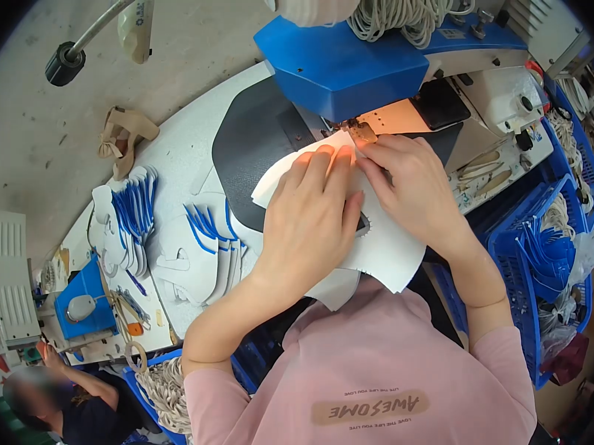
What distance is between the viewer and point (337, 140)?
23.1cm

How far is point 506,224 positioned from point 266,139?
2.273 ft

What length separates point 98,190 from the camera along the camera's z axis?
400mm

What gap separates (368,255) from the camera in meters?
0.222

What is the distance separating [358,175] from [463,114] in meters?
0.174

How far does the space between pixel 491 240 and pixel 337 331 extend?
50.5 centimetres

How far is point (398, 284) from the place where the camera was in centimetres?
21.3

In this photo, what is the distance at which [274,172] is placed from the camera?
0.781ft

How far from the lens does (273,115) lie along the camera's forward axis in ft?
0.835

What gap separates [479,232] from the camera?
0.542 m

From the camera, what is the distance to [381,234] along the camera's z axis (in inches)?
8.72

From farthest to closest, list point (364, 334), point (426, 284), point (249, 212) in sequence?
1. point (426, 284)
2. point (364, 334)
3. point (249, 212)

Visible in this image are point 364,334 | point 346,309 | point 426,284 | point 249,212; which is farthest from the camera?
point 426,284

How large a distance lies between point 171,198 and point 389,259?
0.474 m

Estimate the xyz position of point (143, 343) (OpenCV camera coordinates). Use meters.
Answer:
(-0.446, 0.343, 0.475)

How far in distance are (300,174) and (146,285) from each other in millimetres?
523

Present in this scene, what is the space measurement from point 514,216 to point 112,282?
4.048 feet

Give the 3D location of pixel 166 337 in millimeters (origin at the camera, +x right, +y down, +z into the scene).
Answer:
(-336, 291, 458)

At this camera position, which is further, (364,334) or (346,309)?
(346,309)

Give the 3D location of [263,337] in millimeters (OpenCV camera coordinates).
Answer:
(-127, 428, 763)

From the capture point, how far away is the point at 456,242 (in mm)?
177

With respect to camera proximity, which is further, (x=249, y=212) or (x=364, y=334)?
(x=364, y=334)
